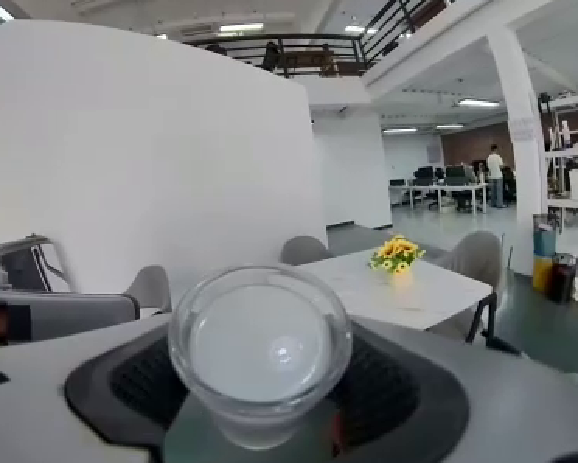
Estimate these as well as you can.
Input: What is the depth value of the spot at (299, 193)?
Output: The depth is 2.0 m.
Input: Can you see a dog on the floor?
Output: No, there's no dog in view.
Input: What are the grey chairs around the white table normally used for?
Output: They are normally used for sitting on.
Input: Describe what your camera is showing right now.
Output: A clear cup is right in front of me in a bright, white-walled office, with a table holding yellow flowers behind it and a person standing near desks in the background.
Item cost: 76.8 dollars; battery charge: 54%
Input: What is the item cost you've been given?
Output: The item cost is 76.8 dollars.
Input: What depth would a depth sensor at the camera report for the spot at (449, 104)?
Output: It's 3.9 m away.
